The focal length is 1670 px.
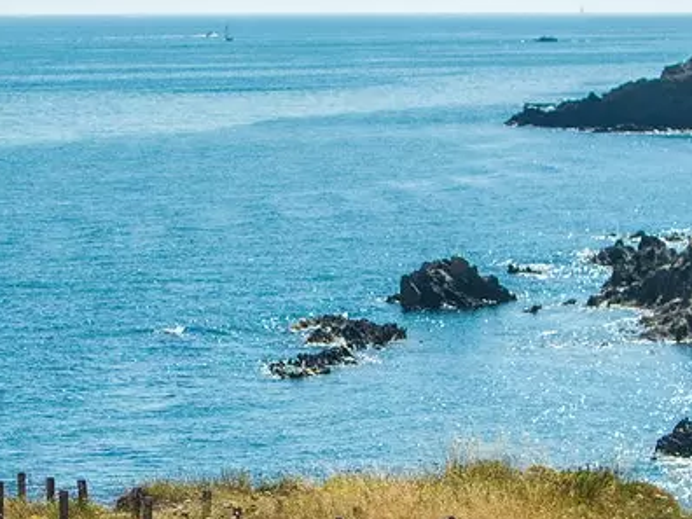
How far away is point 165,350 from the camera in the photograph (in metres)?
66.8

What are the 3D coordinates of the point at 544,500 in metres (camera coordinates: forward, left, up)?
(26.14, -3.01, -3.71)

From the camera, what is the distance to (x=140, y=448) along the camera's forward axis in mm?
51806

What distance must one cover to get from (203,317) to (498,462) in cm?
4579

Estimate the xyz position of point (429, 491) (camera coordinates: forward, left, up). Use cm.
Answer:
(2578, -124, -355)

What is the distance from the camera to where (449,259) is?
8004 centimetres

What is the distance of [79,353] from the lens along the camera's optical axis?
215 ft

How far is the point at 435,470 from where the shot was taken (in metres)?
32.1

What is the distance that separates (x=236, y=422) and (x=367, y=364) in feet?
37.5

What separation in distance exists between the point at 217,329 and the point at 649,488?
143 feet

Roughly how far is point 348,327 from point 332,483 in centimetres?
4337

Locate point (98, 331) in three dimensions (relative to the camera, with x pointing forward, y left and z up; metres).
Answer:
(70.12, 10.50, -3.05)

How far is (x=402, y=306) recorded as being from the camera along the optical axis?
252ft

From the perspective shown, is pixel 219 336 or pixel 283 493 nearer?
pixel 283 493

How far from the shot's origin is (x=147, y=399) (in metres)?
58.4

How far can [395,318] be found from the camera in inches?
2963

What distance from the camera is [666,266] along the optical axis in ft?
266

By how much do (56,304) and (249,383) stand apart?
16.9m

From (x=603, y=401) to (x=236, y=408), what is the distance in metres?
13.5
